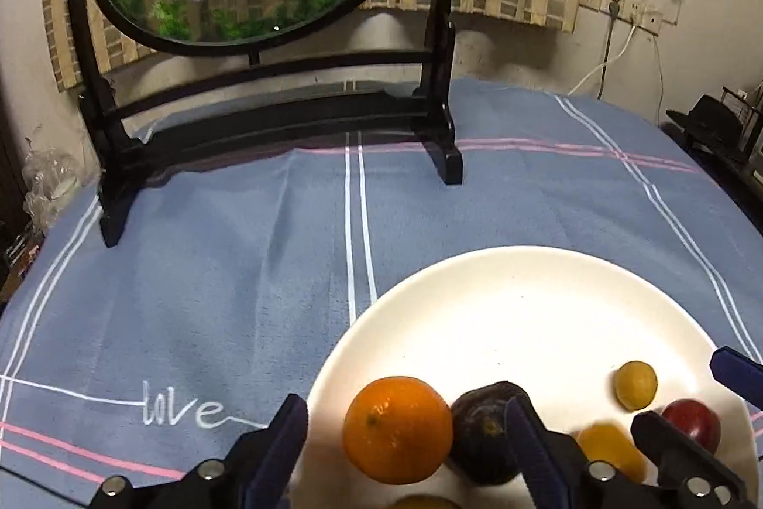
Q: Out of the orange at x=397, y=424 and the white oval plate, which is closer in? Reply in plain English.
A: Between the orange at x=397, y=424 and the white oval plate, the one more in the foreground is the orange.
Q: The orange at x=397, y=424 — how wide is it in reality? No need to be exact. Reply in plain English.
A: A gripper closing on the orange at x=397, y=424 needs an opening of about 4 cm.
